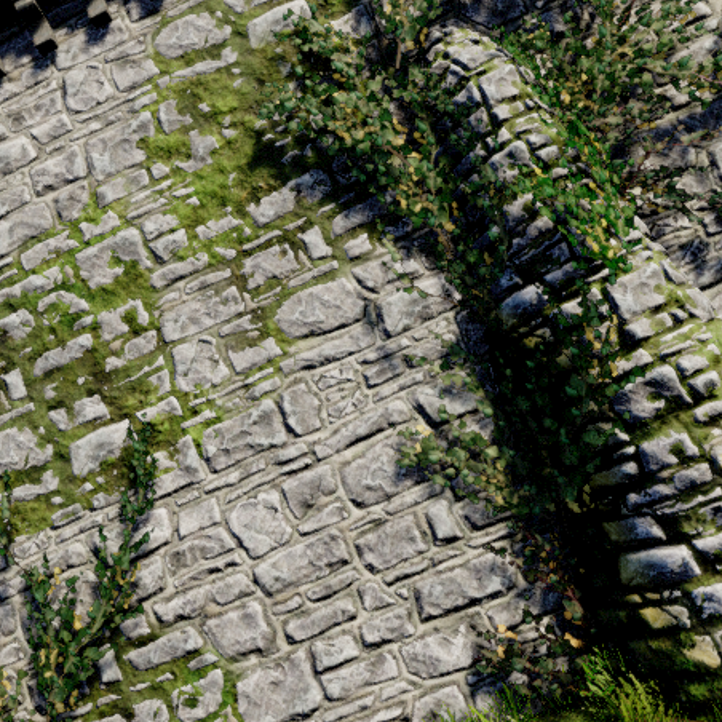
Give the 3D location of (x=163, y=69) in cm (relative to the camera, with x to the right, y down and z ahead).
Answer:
(-317, -466, 795)

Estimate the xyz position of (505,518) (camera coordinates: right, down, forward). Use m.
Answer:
(1.87, 2.06, 6.86)

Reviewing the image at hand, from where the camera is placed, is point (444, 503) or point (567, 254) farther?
point (444, 503)

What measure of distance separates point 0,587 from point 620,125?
11028mm

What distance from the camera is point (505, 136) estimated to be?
6.84 m

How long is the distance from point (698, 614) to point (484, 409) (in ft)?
9.97

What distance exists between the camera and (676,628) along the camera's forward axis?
5726mm

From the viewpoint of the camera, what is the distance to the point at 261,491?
23.1ft

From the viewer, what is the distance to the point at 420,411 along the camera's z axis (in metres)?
7.08

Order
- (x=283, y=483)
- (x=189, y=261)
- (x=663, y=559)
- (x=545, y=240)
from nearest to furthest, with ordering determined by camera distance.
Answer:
(x=663, y=559), (x=545, y=240), (x=283, y=483), (x=189, y=261)

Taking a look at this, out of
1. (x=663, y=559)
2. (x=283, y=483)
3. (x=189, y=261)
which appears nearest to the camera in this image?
(x=663, y=559)

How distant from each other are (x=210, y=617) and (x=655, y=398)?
20.4 feet

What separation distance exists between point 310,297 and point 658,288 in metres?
4.34

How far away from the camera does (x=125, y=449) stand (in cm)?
722

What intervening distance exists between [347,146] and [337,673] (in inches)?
282

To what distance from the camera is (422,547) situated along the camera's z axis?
22.5 ft

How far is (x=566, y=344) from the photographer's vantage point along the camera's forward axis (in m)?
6.20

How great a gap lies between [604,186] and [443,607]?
575 cm

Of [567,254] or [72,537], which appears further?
[72,537]

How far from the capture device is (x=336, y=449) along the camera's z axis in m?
7.07

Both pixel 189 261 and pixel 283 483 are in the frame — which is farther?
pixel 189 261

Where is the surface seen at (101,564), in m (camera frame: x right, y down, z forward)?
(-3.58, 2.80, 6.83)

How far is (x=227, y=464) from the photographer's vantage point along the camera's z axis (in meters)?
7.12
